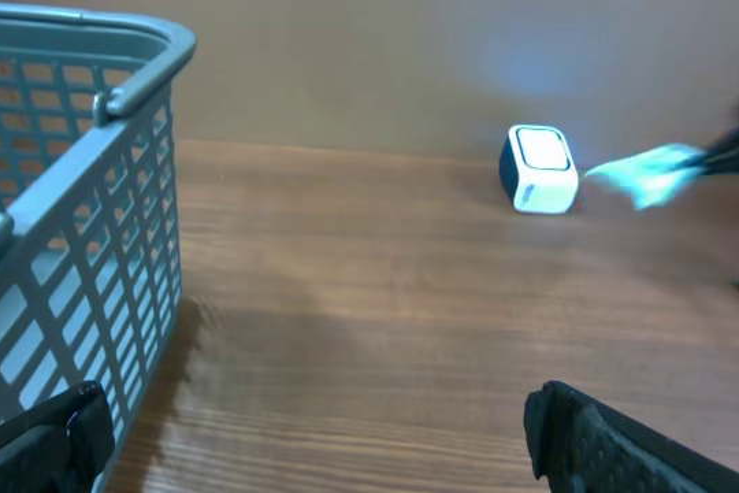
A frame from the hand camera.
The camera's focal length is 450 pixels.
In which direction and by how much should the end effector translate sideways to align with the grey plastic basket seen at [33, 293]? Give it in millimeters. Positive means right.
-129
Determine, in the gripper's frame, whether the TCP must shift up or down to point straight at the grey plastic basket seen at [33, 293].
down
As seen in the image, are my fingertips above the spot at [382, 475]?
yes
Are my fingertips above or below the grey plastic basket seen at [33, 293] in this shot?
below
